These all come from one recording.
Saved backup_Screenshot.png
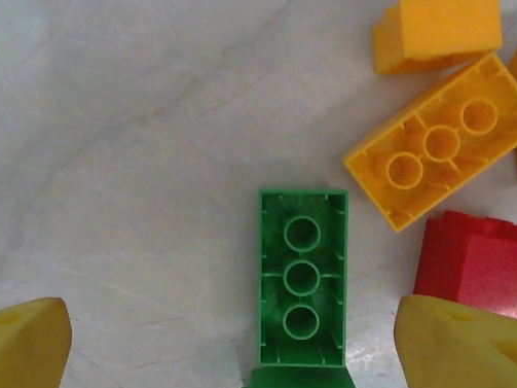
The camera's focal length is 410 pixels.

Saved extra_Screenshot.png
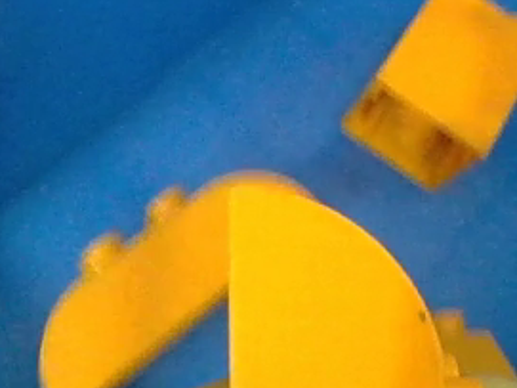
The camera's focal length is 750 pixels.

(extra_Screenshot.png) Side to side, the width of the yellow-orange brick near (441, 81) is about 3.2 cm.
